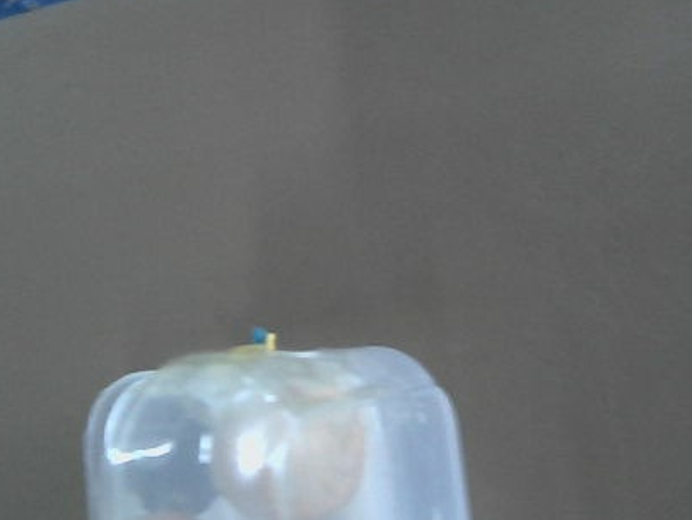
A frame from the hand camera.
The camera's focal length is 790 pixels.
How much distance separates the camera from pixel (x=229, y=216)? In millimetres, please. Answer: 298 mm, roughly.
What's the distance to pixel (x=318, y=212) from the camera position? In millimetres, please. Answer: The depth is 284 mm.
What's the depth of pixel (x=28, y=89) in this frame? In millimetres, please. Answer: The depth is 339 mm.
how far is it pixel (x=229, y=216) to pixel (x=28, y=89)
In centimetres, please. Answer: It's about 11.6 cm.
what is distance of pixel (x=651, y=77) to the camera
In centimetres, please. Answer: Close to 24.2 cm.
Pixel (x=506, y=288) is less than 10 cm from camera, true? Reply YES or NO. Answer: NO.
